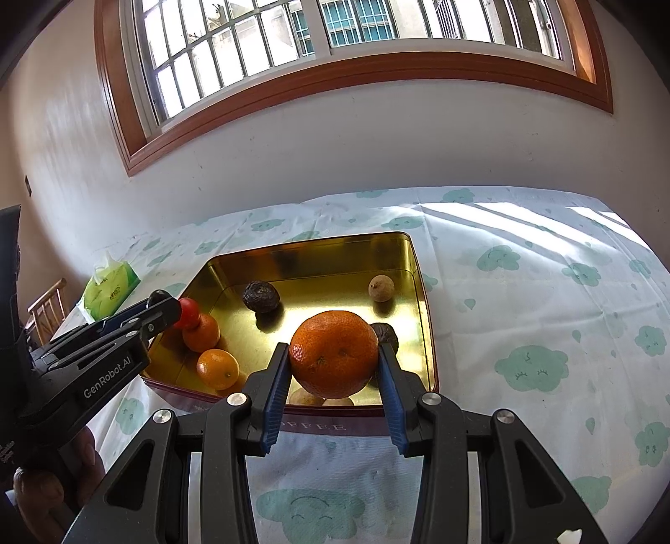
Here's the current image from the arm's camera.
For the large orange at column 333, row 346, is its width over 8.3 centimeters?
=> No.
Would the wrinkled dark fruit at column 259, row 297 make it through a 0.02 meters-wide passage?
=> No.
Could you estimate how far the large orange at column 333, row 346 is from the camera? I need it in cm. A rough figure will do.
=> It's 10 centimeters away.
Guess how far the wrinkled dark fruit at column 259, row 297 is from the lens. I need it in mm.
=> About 252 millimeters from the camera.
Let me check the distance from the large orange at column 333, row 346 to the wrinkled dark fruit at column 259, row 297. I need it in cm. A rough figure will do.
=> Close to 17 centimeters.
